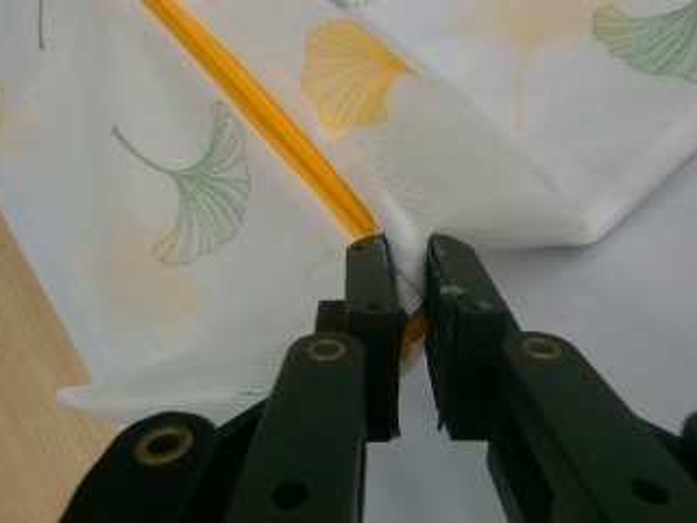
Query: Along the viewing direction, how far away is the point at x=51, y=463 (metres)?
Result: roughly 0.186 metres
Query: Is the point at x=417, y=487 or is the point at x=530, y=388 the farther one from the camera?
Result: the point at x=417, y=487
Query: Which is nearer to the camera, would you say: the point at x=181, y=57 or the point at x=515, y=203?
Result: the point at x=515, y=203
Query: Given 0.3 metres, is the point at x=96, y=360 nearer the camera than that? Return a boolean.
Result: true
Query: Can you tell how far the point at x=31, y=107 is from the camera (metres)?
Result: roughly 0.231 metres
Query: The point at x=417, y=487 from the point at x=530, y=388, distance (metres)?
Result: roughly 0.083 metres
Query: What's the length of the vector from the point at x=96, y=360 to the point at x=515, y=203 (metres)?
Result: roughly 0.154 metres
